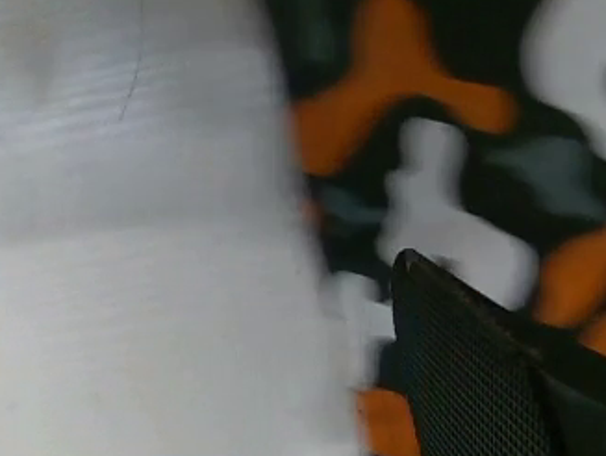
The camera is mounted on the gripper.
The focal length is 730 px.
1. Identify whichever of the spot at pixel (393, 347) and the spot at pixel (490, 2) lies farther from the camera.
[A] the spot at pixel (490, 2) [B] the spot at pixel (393, 347)
[B] the spot at pixel (393, 347)
2. Tell me the distance from the camera to the spot at pixel (310, 358).
[A] 379 mm [B] 226 mm
[B] 226 mm
3. Quick one: depth of the spot at pixel (434, 114)?
[A] 823 mm [B] 382 mm [C] 177 mm
[C] 177 mm
4. What's the range from the camera to the spot at pixel (373, 271)?
[A] 363 mm [B] 118 mm [C] 207 mm [D] 67 mm
[C] 207 mm
